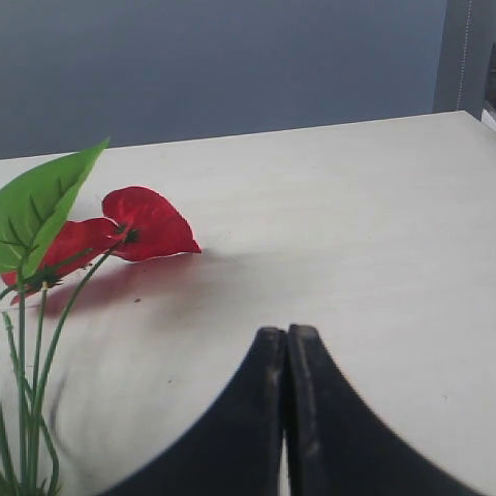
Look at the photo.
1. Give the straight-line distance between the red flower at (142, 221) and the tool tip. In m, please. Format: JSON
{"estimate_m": 0.303}
